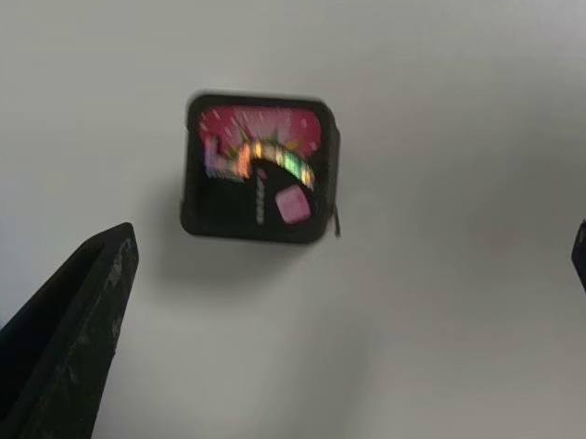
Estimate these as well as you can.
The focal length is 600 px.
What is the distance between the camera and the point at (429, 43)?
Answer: 24.1 cm.
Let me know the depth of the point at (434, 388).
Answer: 24.1 cm.
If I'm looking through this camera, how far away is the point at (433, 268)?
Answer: 24.1 cm.
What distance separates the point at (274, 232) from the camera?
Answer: 16.8 cm.
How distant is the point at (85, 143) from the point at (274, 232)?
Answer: 12.6 cm.
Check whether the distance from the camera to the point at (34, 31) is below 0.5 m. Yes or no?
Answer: Yes.
